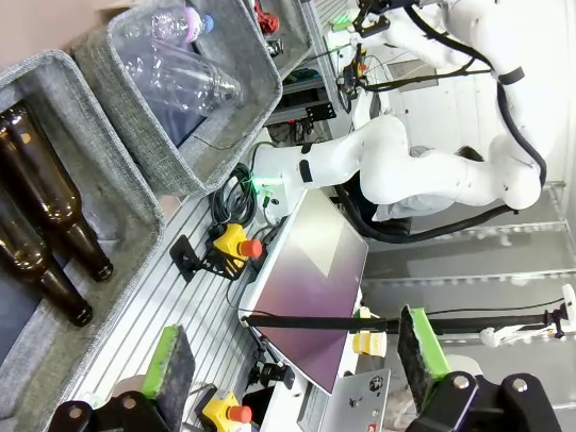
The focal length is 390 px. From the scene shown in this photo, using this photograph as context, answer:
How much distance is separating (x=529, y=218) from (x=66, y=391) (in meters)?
3.895

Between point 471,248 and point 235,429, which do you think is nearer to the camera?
point 235,429

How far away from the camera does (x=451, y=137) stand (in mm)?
3187

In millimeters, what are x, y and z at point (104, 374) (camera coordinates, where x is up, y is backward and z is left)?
(-248, -525, 287)

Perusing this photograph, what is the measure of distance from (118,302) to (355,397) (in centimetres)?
92.7

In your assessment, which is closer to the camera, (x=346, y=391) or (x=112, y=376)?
(x=112, y=376)

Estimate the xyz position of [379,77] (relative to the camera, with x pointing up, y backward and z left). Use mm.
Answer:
(1005, -2622, -663)

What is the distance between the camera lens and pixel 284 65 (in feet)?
2.501

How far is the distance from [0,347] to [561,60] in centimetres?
356.3

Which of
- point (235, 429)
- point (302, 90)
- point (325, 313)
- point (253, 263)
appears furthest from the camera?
point (302, 90)

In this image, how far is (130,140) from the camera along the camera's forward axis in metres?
0.385

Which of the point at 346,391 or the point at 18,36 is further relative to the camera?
the point at 346,391

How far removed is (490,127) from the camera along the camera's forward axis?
2.964m

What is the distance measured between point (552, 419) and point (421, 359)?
4.8 centimetres

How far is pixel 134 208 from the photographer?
37.9 cm

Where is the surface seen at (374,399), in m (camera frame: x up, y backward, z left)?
(-0.523, -1.001, -0.249)

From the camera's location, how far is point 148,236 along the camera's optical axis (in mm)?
385

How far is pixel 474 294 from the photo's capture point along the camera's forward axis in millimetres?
3026

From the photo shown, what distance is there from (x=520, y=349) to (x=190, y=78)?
2.953 m

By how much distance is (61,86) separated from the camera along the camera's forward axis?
292mm

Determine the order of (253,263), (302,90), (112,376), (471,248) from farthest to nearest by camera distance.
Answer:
(471,248), (302,90), (253,263), (112,376)

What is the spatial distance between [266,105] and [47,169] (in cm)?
37.0

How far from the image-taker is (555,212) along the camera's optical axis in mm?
3137
